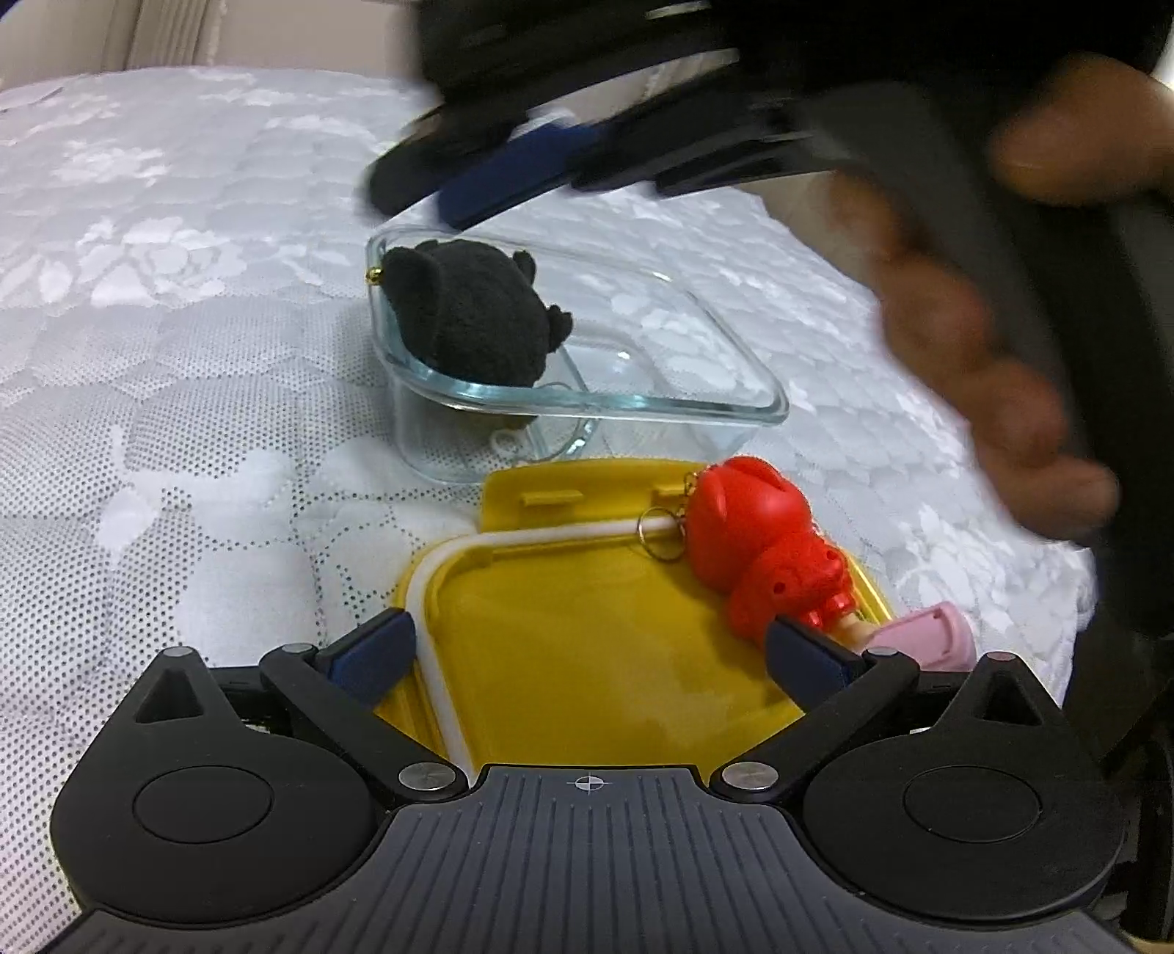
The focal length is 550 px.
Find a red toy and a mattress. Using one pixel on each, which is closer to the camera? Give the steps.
Red toy: at (756, 548), depth ≈ 18.8 cm
Mattress: at (205, 481), depth ≈ 15.6 cm
Compare the depths: 15.6 < 18.8
Closer: mattress
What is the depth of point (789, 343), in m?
0.500
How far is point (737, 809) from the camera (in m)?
0.055
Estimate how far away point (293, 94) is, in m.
0.585
